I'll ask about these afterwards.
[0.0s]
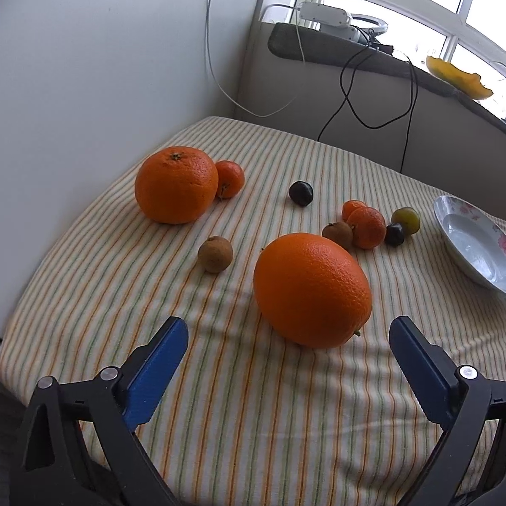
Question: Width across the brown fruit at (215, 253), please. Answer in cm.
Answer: 2.7

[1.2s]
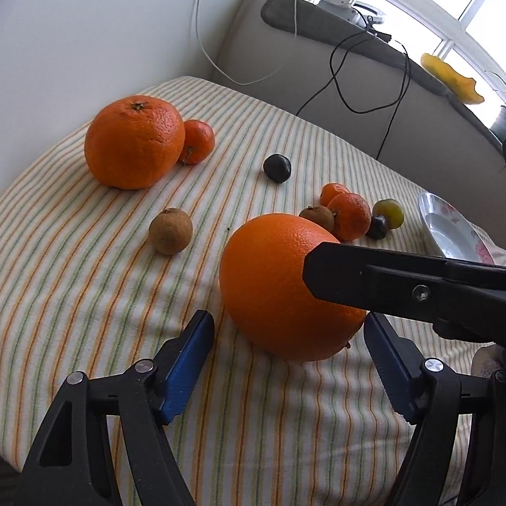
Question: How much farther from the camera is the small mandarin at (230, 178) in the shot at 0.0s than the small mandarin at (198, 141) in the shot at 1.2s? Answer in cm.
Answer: 5.2

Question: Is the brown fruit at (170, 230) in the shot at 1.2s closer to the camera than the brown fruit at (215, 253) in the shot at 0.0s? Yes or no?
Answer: Yes.

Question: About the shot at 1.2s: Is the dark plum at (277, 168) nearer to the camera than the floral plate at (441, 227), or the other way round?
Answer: dark plum

